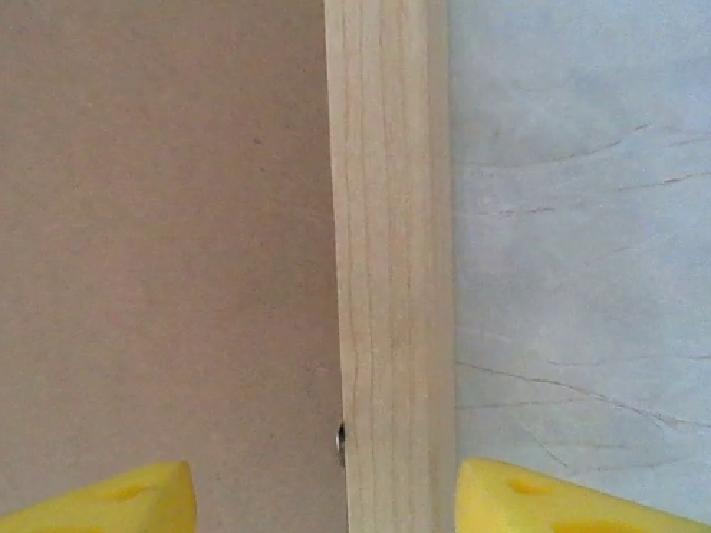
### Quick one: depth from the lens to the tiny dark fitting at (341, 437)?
Roughly 12.9 centimetres.

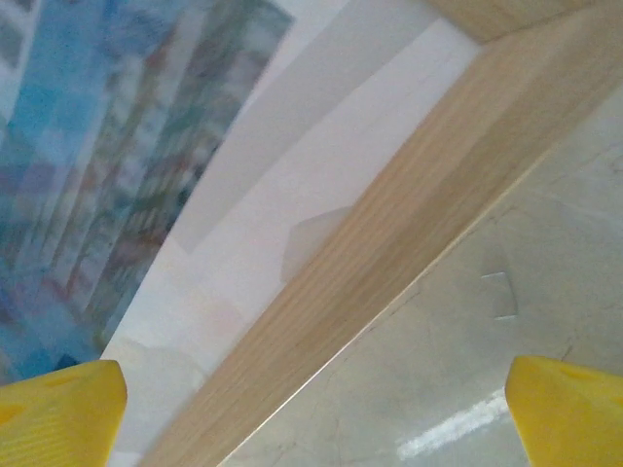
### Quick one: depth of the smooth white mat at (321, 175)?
Roughly 11.1 centimetres.

